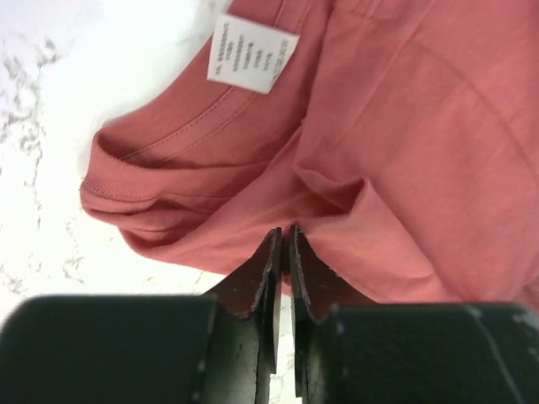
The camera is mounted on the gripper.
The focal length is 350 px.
Prompt: Robot, how far forward along the gripper's pointing direction is the small white label near [250, 52] from your fingertips (centimeters)? Answer in JSON.
Response: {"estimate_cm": 5.7}

Prompt: Do you need to move left to be aligned with the small white label near [250, 52]? Answer in JSON.
Response: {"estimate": true}

